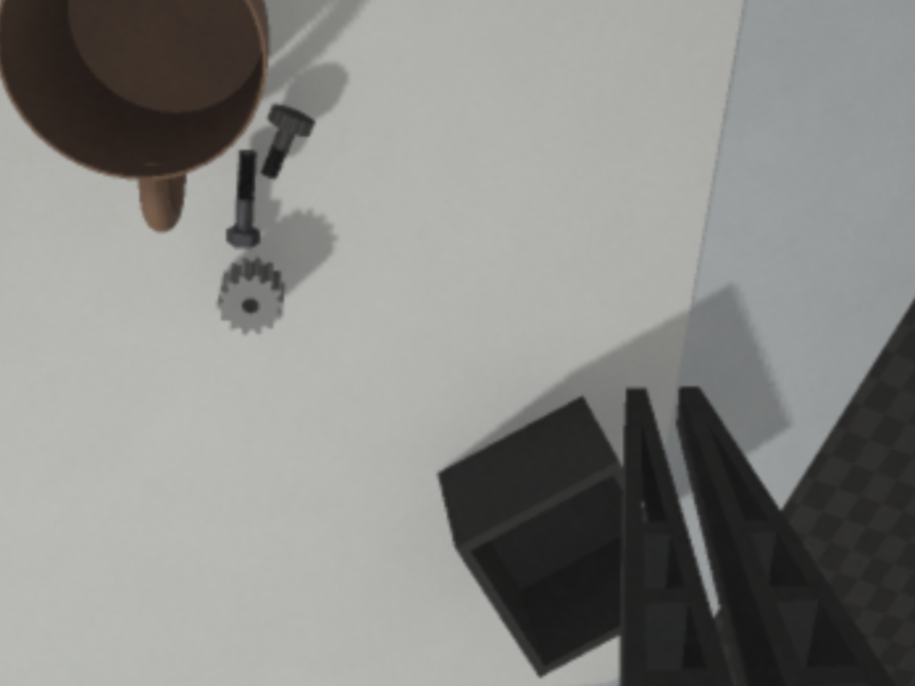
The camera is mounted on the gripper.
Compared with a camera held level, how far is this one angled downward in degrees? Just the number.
63
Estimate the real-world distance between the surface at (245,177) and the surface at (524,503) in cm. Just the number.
19.3
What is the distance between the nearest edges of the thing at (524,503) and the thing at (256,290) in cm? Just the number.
12.4
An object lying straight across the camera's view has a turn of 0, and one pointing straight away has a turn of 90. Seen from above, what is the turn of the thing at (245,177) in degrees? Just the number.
83
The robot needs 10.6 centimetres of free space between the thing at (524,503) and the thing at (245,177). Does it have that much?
Yes.
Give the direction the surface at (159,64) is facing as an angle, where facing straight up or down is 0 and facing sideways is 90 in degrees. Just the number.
0
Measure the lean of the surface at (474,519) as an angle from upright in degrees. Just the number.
1
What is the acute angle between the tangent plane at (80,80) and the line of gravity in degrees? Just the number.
3
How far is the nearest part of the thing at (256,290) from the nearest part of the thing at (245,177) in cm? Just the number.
0.8
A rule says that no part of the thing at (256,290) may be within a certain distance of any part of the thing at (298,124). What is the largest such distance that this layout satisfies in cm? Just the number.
4.1
